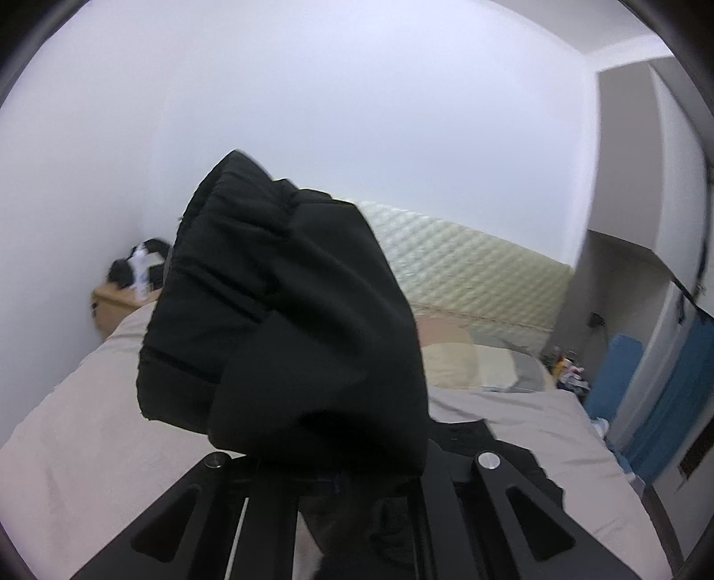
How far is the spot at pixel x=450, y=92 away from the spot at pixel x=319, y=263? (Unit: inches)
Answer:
50.8 in.
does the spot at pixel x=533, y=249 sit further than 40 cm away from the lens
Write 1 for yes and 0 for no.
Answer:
1
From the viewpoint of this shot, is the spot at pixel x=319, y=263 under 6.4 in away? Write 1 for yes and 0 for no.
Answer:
1
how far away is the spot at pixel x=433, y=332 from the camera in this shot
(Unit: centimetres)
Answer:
103.8 cm.
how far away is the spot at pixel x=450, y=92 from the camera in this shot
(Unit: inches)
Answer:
33.5 in.
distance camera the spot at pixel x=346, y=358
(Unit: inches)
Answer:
3.0 in.
